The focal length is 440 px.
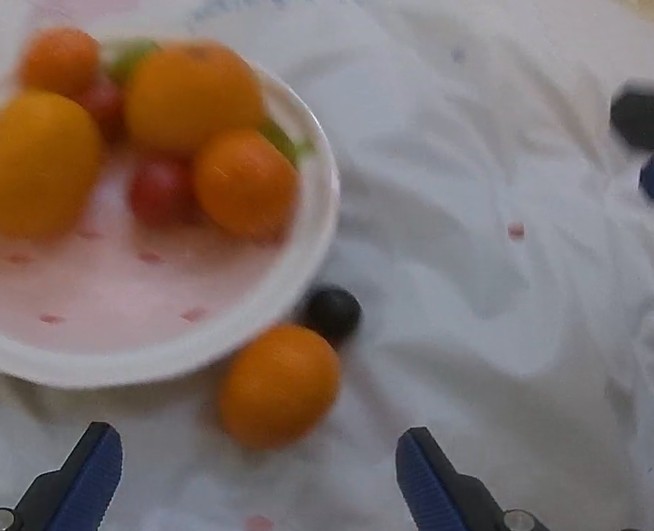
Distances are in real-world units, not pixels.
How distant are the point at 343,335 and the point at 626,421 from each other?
15.2cm

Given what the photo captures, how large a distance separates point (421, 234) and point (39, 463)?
0.188 meters

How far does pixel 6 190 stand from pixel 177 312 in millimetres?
83

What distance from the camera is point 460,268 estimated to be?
0.666 ft

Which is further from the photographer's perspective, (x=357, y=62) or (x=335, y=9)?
(x=335, y=9)

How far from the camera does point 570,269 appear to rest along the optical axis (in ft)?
0.697

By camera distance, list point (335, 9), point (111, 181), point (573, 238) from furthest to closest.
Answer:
1. point (335, 9)
2. point (573, 238)
3. point (111, 181)

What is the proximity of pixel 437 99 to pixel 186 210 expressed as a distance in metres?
0.172

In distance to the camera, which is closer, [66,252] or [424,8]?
[66,252]

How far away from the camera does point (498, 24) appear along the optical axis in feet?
0.986

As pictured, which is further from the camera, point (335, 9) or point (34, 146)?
point (335, 9)

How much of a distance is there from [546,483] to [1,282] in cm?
24.7

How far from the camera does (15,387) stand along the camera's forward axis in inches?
4.98

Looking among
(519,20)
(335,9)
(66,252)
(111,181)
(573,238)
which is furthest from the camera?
(519,20)

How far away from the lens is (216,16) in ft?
0.797

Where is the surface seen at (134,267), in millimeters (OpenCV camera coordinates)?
(-81, 0, 174)

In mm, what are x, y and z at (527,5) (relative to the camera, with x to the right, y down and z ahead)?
(204, -255, 347)

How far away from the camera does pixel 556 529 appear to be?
5.89 inches

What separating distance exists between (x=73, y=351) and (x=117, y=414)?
0.094 ft

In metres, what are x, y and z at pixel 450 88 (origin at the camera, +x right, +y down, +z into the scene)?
(0.083, -0.116, 0.268)

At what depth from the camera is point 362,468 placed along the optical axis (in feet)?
0.515

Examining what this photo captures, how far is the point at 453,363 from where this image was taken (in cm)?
17.7

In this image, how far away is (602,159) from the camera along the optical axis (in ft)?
0.939
